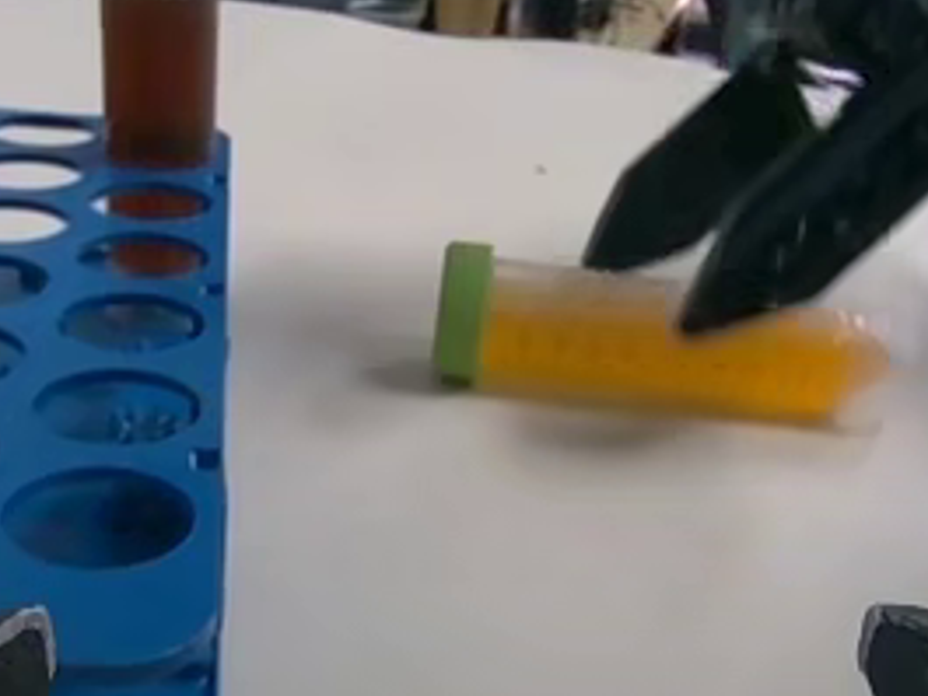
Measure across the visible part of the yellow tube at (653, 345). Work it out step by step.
Actual span ≈ 10.9 cm
Edges: (438, 311), (874, 381)
Span in the image = sqrt((874 - 438)^2 + (381 - 311)^2) = 442 px
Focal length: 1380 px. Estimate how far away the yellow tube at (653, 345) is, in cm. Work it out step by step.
Depth = focal length * actual span / span in the image = 1380 * 10.9 / 442 = 34.0 cm
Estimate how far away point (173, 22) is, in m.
0.33
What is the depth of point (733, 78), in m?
0.36
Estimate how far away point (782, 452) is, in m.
0.33
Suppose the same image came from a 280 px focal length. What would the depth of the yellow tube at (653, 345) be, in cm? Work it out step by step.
Depth = focal length * actual span / span in the image = 280 * 10.9 / 442 = 6.9 cm
